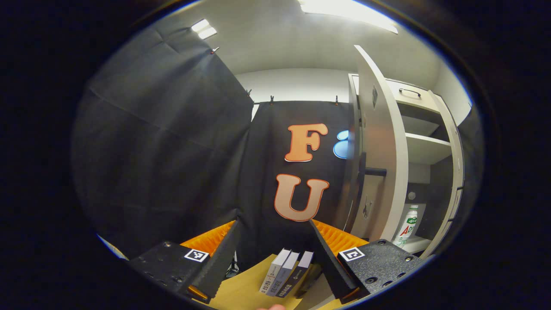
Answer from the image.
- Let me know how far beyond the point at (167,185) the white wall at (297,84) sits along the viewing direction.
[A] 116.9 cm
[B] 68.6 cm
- A
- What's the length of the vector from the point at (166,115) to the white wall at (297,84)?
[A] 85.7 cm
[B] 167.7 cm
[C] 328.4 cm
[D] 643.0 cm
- B
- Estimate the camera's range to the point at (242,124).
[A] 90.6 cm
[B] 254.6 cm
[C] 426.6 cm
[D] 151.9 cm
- A
